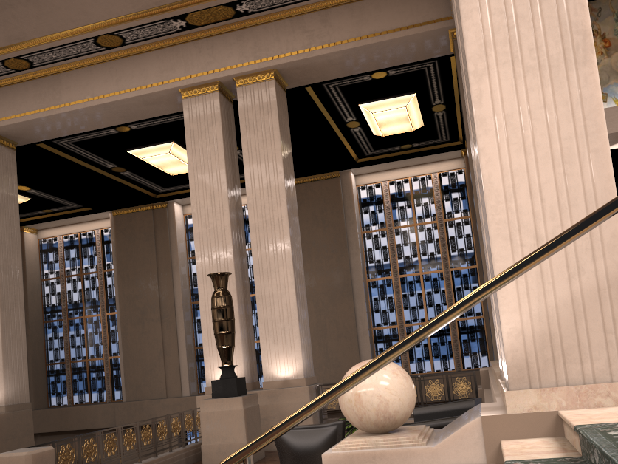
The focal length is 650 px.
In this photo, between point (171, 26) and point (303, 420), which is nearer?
point (303, 420)

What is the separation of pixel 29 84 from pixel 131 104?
2.08m

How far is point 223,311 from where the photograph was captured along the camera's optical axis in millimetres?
9487

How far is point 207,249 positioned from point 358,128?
5.56 meters

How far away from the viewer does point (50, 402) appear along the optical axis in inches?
779

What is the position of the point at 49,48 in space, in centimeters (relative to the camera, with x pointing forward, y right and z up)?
(1172, -455, 320)

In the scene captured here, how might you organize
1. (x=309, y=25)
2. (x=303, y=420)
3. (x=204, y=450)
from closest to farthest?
(x=303, y=420) → (x=204, y=450) → (x=309, y=25)

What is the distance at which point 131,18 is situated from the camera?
11.1 metres

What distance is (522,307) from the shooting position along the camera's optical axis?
366cm

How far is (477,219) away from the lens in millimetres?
10154

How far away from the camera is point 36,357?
64.5 ft

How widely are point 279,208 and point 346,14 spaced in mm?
3359

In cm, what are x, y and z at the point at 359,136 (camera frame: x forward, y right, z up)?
(1574, 121, 225)

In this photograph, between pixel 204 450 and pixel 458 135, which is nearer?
pixel 204 450

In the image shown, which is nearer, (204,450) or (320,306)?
(204,450)

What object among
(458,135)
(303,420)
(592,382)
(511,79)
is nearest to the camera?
(303,420)

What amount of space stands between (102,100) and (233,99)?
2383mm

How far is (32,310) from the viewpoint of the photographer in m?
19.9

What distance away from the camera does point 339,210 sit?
17.7 meters

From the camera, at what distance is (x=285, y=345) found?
34.8 ft

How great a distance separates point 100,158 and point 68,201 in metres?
3.86

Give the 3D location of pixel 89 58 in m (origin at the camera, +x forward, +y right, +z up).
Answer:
(12.19, -4.01, 3.16)

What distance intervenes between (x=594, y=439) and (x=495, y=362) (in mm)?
6521
